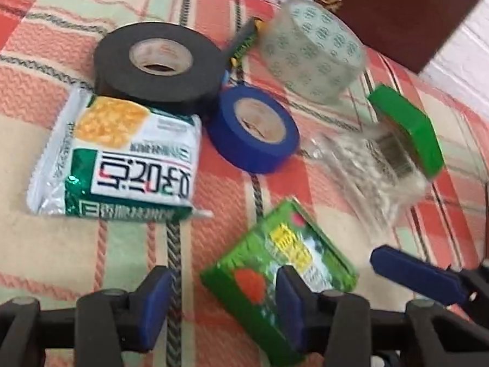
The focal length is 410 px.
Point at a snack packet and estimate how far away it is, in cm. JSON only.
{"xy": [123, 161], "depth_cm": 16.8}
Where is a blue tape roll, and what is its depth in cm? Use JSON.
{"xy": [250, 131], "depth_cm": 23.2}
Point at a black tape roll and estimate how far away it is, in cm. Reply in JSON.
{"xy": [159, 65], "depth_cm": 21.8}
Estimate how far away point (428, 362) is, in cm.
6.6
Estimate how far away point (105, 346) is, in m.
0.075
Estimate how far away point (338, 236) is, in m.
0.240
